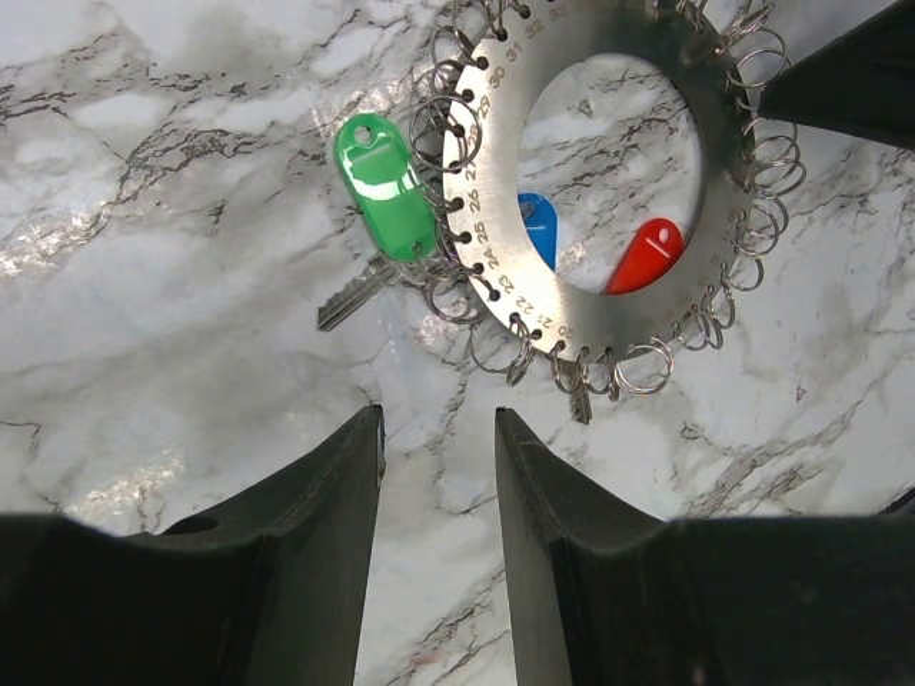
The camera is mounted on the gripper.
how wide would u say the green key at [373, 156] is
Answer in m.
0.020 m

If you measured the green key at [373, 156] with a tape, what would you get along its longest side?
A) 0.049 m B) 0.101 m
A

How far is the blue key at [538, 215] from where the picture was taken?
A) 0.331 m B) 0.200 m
B

